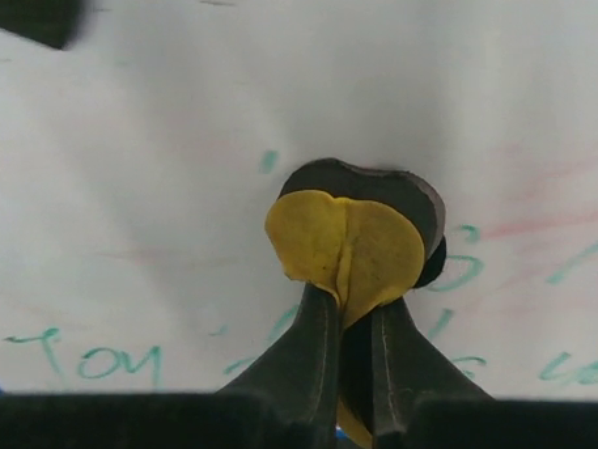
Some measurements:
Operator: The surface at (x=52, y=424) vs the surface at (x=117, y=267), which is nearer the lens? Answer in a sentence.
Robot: The nearer to the camera, of the surface at (x=52, y=424) and the surface at (x=117, y=267), is the surface at (x=52, y=424).
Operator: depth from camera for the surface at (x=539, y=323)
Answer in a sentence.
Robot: The photo places the surface at (x=539, y=323) at a depth of 0.166m.
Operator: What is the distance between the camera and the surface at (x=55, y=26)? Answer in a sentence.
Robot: The z-distance from the camera to the surface at (x=55, y=26) is 0.104m.
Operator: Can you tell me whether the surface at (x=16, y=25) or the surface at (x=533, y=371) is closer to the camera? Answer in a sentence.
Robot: Measured from the camera, the closer of the surface at (x=16, y=25) and the surface at (x=533, y=371) is the surface at (x=16, y=25).
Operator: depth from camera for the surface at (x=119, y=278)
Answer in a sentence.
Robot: The distance from the camera to the surface at (x=119, y=278) is 0.173m.
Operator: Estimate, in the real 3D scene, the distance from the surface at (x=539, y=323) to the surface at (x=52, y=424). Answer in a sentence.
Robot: The straight-line distance between the surface at (x=539, y=323) and the surface at (x=52, y=424) is 0.158m.
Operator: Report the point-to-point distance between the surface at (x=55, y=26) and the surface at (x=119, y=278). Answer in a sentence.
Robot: From the surface at (x=55, y=26) to the surface at (x=119, y=278) it is 0.086m.
